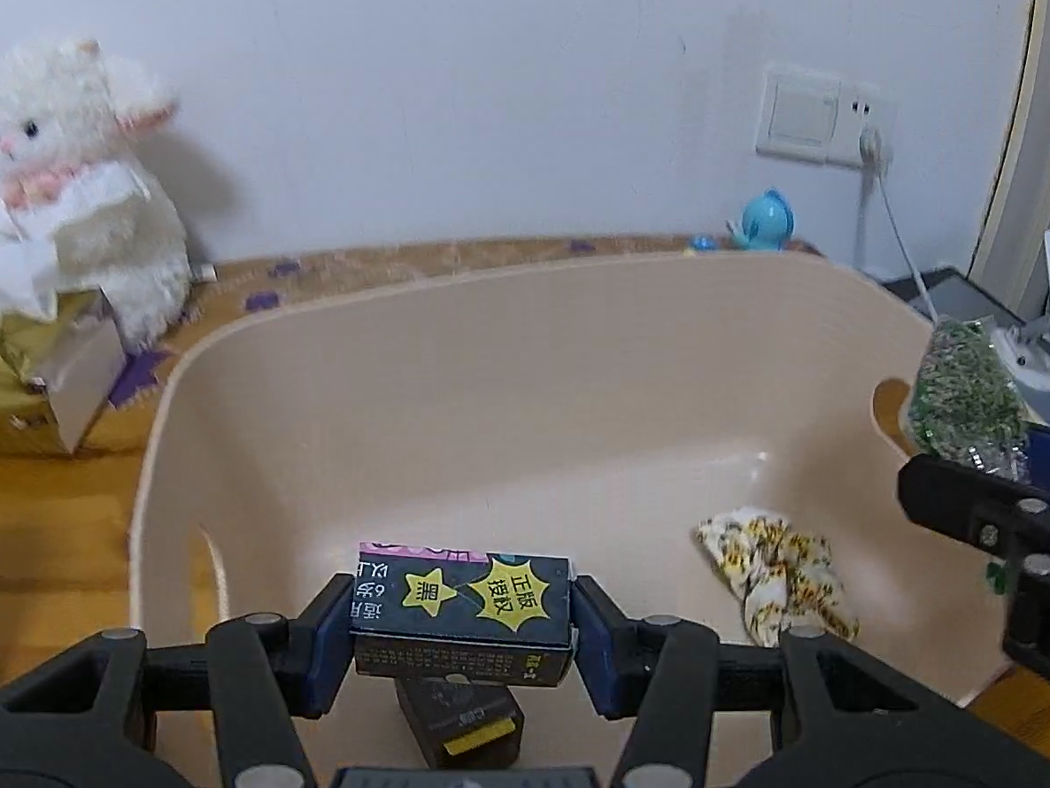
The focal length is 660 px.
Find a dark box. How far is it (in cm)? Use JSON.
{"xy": [427, 611], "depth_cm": 13.5}
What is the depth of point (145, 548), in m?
0.147
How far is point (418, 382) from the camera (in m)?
0.266
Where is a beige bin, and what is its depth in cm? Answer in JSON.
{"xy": [579, 411], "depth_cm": 30.0}
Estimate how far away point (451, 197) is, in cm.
54.3
